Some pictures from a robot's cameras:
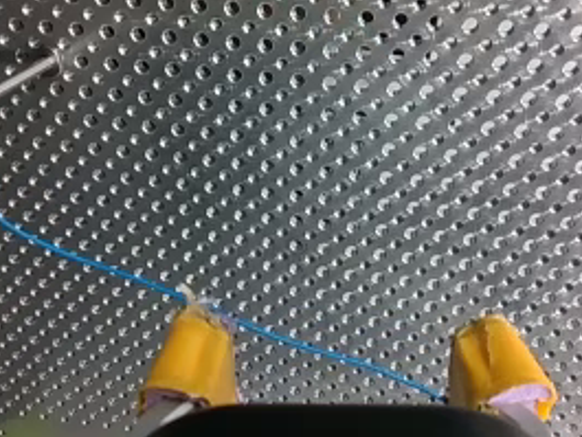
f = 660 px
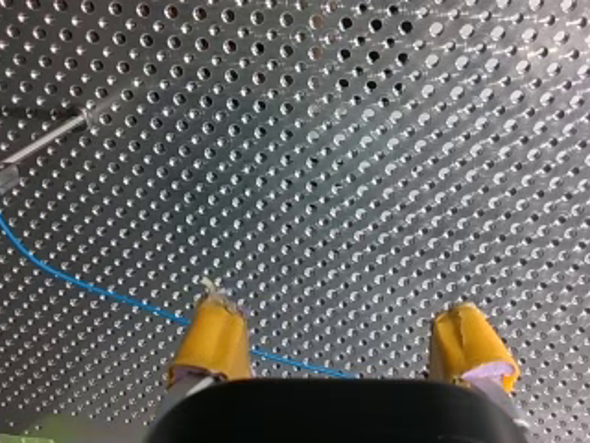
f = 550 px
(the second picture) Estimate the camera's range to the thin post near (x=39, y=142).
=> 38.4 centimeters
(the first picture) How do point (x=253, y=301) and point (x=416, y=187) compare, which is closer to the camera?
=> point (x=416, y=187)
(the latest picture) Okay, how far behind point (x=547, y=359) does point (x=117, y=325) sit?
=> 7.1 centimeters
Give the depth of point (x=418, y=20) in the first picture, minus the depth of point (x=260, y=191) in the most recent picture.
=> -6.0 centimeters
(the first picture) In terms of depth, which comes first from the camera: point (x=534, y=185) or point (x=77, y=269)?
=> point (x=534, y=185)
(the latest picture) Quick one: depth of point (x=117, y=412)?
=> 57.8 centimeters
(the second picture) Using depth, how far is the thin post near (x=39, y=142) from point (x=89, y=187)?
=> 8.4 centimeters
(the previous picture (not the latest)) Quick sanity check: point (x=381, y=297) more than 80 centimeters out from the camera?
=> no
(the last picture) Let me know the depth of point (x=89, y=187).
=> 46.4 centimeters
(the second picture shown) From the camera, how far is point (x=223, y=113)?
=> 41.5 centimeters
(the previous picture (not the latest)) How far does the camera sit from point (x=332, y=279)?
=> 46.8 centimeters
